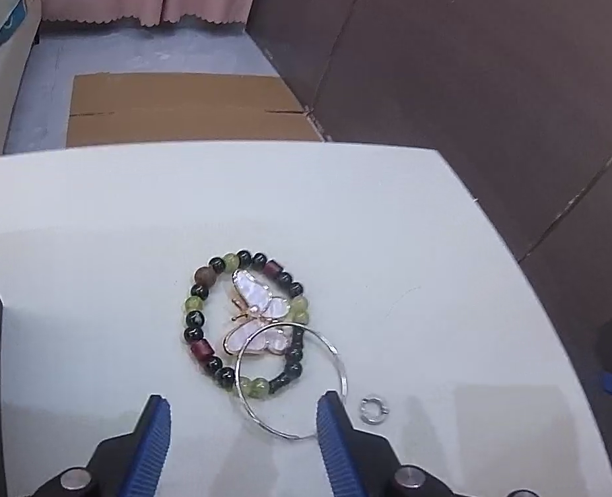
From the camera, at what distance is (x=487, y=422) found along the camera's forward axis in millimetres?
185

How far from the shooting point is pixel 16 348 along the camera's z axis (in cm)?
13.0

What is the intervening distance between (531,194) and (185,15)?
1504 millimetres

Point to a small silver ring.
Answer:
(375, 411)

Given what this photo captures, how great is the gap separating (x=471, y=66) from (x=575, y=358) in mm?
535

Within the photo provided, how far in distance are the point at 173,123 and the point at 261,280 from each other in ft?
3.044

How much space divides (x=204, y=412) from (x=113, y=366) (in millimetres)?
41

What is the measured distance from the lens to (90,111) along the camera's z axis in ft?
3.082

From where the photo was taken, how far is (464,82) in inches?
27.41

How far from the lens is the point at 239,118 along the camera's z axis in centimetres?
109.6

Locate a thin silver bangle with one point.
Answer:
(336, 357)

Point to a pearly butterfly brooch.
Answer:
(257,311)

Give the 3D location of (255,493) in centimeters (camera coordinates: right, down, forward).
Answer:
(-1.6, 9.1, 13.1)

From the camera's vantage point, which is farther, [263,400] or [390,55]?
[390,55]

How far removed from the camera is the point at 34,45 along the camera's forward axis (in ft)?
3.651

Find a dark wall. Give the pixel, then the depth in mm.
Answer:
[543,43], 528 mm

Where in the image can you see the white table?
[114, 255]

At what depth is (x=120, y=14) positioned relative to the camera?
49.11 inches

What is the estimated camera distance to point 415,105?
32.32 inches

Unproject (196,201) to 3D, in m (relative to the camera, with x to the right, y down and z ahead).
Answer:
(-0.058, -0.026, 0.213)

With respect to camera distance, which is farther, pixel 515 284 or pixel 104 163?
pixel 515 284

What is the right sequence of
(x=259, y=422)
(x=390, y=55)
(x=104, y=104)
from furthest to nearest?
(x=104, y=104) → (x=390, y=55) → (x=259, y=422)
